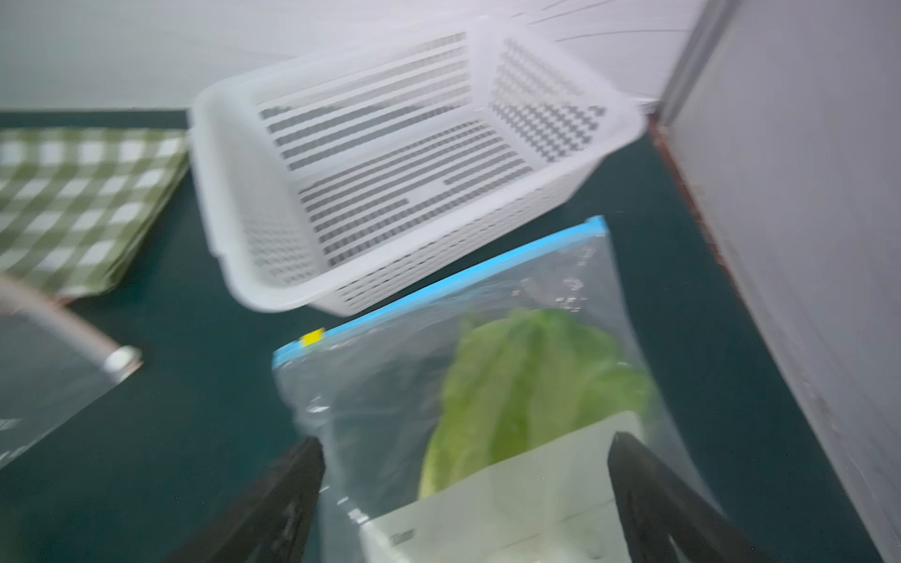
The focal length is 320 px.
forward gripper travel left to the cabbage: 0.074 meters.
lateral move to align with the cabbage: Right 0.045 meters.
